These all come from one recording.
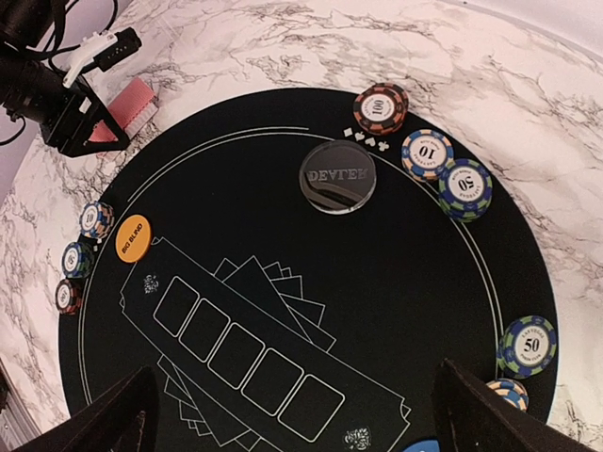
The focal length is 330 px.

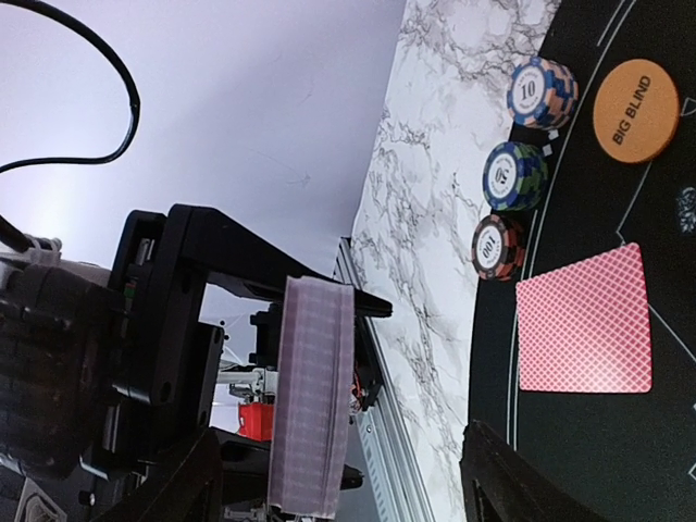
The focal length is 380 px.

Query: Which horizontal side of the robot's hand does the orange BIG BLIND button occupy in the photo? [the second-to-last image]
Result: left
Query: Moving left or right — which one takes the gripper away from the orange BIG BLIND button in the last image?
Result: left
